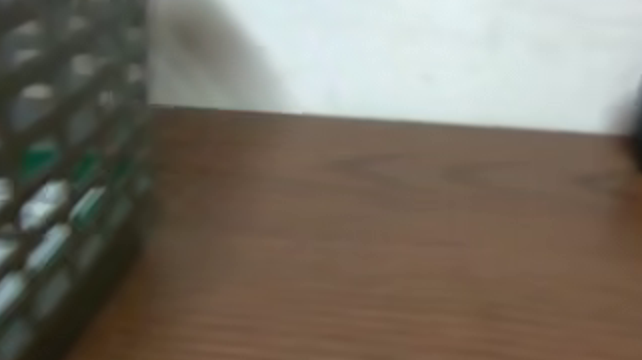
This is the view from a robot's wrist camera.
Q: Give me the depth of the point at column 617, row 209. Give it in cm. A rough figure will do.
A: 48 centimeters
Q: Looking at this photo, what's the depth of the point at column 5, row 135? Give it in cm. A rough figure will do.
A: 26 centimeters
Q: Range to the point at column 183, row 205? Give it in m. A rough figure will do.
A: 0.49 meters
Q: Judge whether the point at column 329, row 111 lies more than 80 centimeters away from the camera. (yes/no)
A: no
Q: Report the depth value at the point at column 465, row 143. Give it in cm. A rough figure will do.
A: 58 centimeters
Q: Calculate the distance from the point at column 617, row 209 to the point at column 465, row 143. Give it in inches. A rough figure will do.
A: 6 inches
